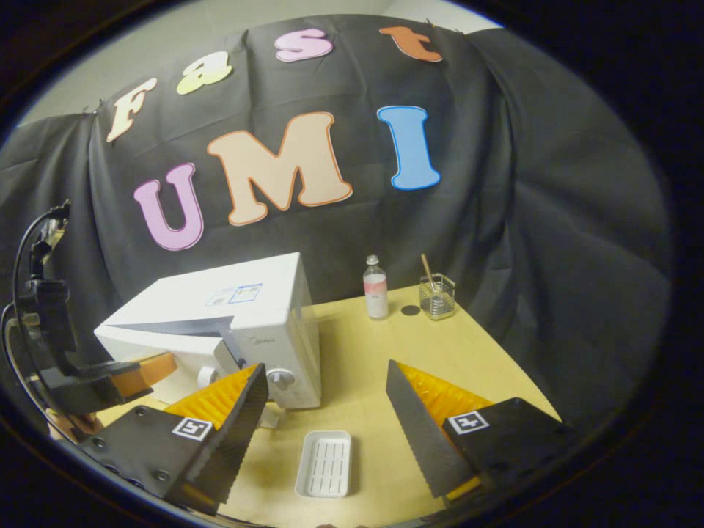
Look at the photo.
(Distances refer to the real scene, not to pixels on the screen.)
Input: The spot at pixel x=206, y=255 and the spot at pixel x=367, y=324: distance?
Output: about 21.5 inches
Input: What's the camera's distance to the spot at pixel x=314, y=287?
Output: about 28.4 inches
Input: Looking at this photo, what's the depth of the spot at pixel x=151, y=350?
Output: about 8.5 inches
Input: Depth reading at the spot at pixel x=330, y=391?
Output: about 15.8 inches
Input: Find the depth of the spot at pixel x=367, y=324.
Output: about 24.1 inches
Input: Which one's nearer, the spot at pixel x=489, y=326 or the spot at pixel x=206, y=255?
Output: the spot at pixel x=206, y=255
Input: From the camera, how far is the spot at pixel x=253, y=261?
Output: about 19.8 inches
